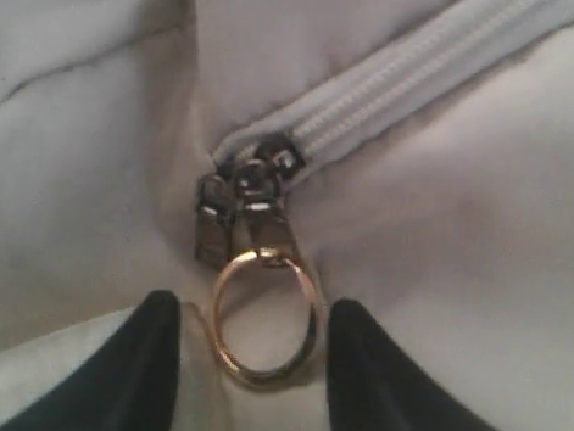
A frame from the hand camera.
pixel (174, 406) observed depth ... 11 cm
pixel (352, 303) to pixel (375, 386) dist ... 3 cm
farther target (pixel (60, 164), pixel (352, 303)) ... pixel (60, 164)
